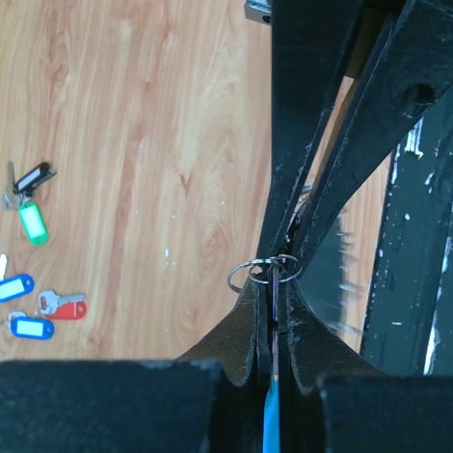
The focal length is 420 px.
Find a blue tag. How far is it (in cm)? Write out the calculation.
Pixel: (33, 329)
Opposite edges: (9, 326), (54, 330)
Apparent size = √((54 - 9)² + (330 - 326)²) = 45 px
True size ≈ 5.0 cm
Distance = focal length · true size / apparent size = 420 · 5.0 / 45 = 46.7 cm
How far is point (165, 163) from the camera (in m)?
0.434
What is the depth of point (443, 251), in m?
0.406
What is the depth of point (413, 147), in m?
0.411
